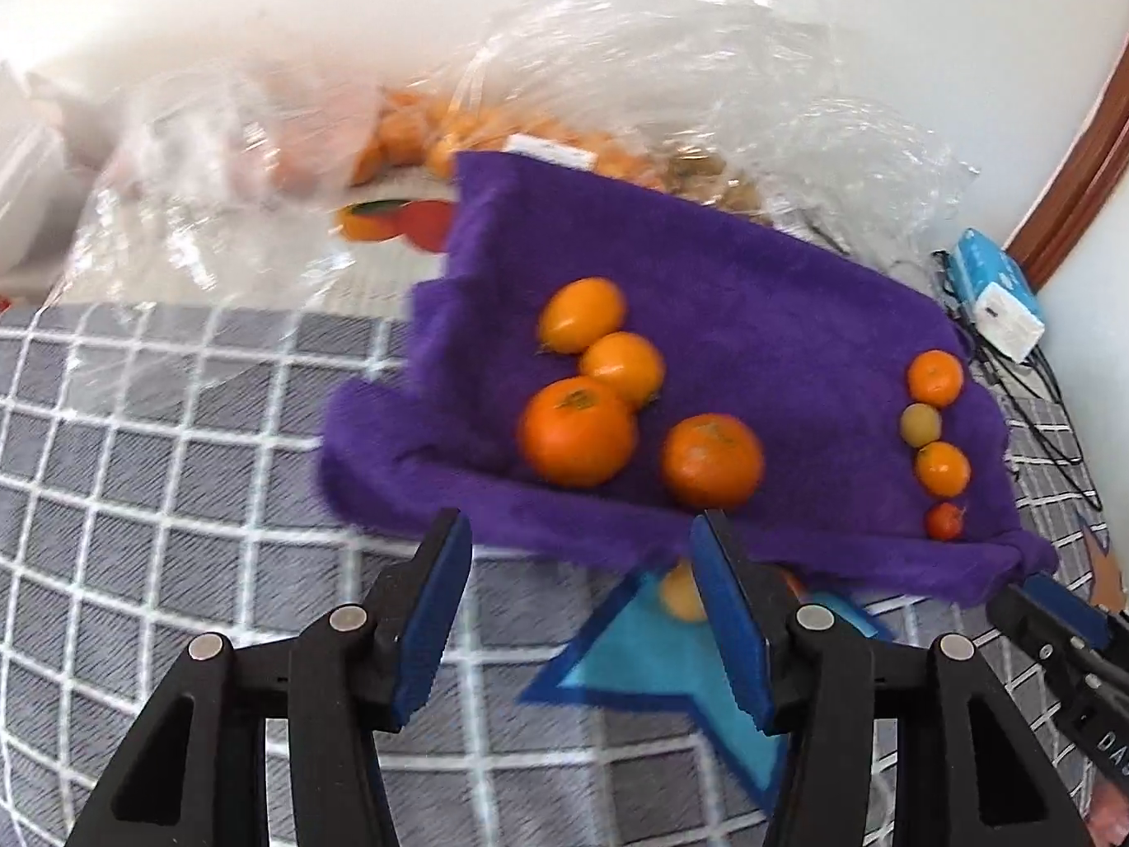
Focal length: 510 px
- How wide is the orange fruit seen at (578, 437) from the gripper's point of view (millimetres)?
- That'd be about 41 millimetres.
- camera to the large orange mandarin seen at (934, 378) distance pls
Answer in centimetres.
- It's about 26.8 centimetres away.
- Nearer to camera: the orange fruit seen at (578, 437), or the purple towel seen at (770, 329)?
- The orange fruit is in front.
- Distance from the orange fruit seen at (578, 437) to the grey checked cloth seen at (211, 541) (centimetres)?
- My estimate is 14.7 centimetres.
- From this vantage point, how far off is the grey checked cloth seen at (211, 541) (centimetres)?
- Looks like 14.8 centimetres.
